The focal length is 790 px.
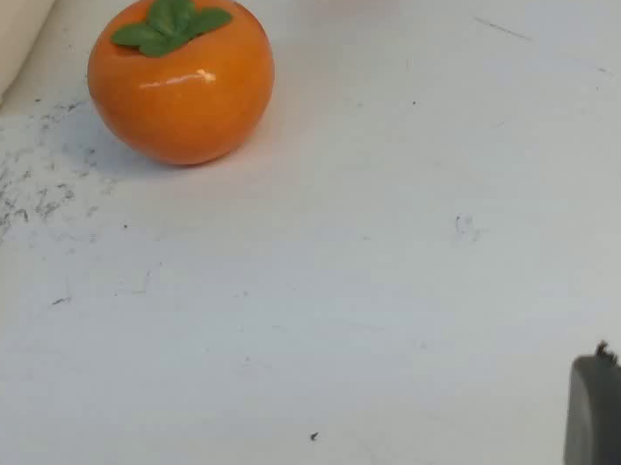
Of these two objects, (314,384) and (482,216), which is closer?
(314,384)

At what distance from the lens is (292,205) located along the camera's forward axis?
339 millimetres

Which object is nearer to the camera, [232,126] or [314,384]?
[314,384]

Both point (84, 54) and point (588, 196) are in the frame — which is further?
point (84, 54)

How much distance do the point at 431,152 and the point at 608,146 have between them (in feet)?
0.25

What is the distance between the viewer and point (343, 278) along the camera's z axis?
302 millimetres

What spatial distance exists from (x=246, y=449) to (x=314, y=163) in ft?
0.47

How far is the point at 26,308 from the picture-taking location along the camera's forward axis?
0.32m

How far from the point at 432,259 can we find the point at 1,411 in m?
0.16

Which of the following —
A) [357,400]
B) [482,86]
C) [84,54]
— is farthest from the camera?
[84,54]

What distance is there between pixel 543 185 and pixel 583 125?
0.04 metres

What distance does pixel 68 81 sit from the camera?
44.7cm

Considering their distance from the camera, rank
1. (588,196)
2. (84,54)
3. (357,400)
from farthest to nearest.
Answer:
(84,54), (588,196), (357,400)

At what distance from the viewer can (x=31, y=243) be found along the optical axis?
352 millimetres

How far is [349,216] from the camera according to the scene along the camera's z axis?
1.074ft

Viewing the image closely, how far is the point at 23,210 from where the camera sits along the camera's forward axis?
37.0 centimetres

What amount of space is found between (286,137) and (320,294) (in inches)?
4.05

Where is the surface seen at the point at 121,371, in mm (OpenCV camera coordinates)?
(-67, 49, 290)

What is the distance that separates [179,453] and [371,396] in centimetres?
6.4

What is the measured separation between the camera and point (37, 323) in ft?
1.04

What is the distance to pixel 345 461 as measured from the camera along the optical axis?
0.25 metres

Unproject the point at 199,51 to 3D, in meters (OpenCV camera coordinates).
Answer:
(-0.046, -0.075, 0.335)

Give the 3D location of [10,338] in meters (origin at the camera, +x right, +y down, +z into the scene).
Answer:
(-0.113, 0.040, 0.313)
